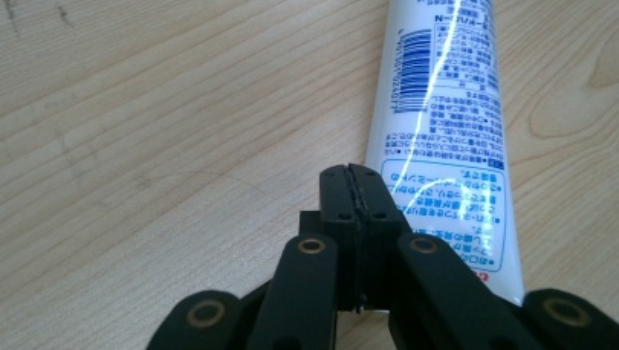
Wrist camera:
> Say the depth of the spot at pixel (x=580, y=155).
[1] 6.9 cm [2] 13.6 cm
2
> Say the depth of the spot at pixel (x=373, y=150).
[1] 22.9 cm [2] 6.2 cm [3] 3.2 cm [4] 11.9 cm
4
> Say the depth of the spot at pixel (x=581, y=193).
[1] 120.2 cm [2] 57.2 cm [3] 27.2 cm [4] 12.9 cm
4
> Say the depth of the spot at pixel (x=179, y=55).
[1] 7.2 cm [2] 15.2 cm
2
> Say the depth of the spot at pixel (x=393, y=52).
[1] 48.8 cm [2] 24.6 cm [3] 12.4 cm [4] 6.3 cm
3
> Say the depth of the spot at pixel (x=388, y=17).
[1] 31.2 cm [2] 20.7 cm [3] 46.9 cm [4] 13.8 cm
4
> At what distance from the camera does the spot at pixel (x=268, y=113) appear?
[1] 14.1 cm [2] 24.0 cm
1
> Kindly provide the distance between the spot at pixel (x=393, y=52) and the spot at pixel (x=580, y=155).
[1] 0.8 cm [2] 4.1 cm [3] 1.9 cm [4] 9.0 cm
4
